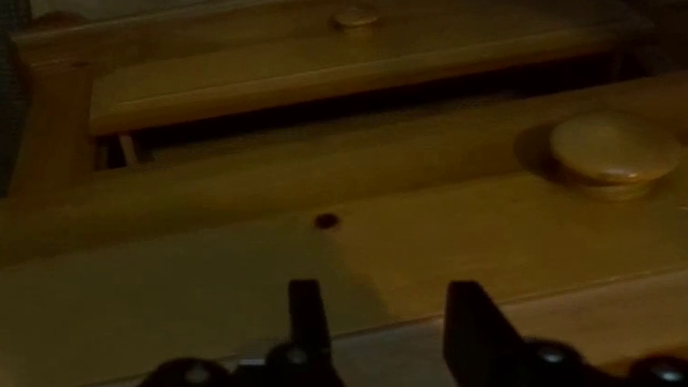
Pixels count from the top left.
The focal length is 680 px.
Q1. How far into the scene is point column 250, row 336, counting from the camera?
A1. 222 mm.

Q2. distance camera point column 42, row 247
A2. 266 mm.

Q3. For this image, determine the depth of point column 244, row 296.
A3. 236 mm.

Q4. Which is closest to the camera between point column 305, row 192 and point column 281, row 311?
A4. Point column 281, row 311.

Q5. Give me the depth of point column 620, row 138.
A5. 274 mm.

